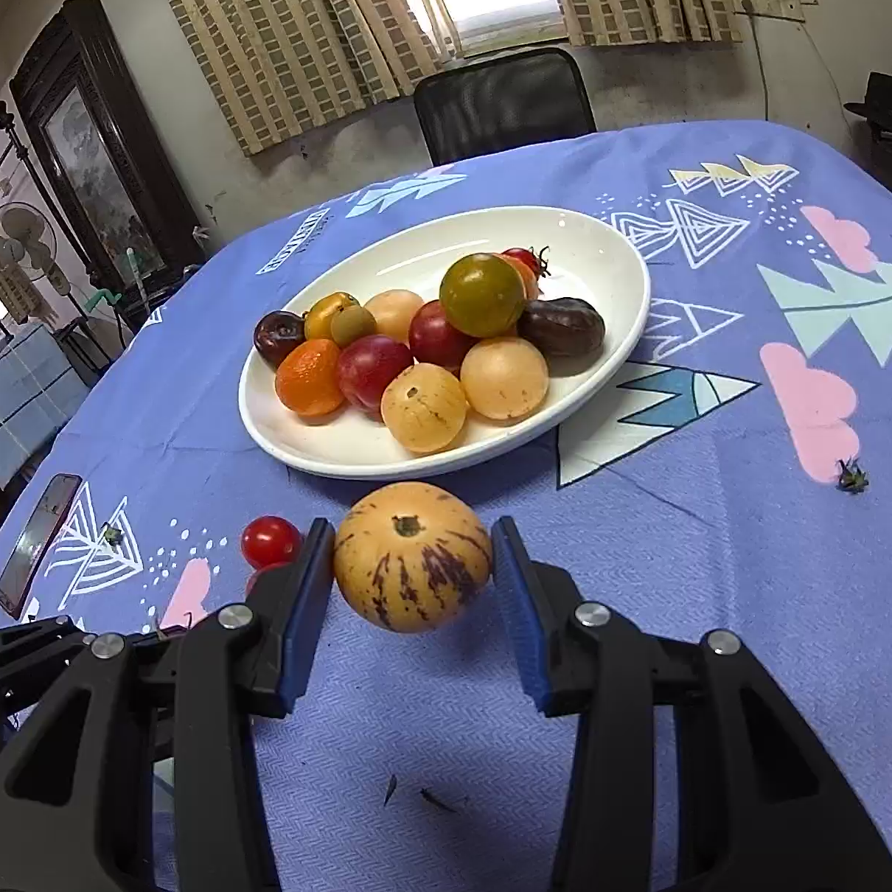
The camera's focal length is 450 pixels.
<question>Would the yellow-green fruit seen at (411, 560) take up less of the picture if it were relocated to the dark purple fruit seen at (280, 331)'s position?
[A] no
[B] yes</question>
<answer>B</answer>
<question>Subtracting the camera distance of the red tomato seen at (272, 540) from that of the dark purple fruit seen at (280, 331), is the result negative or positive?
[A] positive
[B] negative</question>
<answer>A</answer>
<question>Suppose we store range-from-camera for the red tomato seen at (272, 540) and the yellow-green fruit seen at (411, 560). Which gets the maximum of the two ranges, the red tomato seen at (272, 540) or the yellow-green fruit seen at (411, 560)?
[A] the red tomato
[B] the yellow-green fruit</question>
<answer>A</answer>
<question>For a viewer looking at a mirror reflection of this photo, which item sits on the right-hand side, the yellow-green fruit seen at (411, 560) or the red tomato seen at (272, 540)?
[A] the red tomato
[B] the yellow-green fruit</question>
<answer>A</answer>
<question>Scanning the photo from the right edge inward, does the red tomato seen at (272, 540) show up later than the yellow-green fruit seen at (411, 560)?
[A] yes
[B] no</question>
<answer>A</answer>
